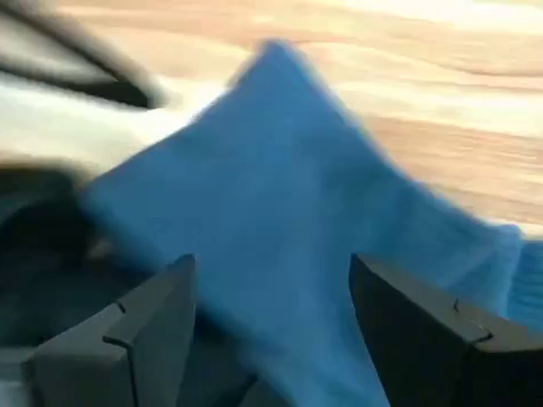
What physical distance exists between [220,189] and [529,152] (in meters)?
0.120

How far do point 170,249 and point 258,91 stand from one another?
7.7cm

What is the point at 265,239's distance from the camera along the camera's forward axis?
0.159 m

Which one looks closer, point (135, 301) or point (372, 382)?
point (135, 301)

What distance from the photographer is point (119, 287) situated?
6.12 inches

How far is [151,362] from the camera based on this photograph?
6.3cm

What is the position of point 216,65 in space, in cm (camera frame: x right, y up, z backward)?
(-2.2, 5.6, -14.7)

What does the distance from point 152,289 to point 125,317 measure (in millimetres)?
13

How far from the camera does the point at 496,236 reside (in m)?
0.150

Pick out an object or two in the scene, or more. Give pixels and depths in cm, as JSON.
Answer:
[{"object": "blue cloth", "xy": [306, 193], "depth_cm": 15.6}]

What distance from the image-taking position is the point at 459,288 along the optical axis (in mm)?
152

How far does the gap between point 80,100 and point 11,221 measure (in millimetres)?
59

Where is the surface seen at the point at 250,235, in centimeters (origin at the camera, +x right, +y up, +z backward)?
(-0.9, -1.4, -15.9)

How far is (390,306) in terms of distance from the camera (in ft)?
0.271

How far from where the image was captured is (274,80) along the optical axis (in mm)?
147

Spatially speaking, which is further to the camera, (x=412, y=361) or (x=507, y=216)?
(x=507, y=216)

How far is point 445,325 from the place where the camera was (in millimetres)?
66
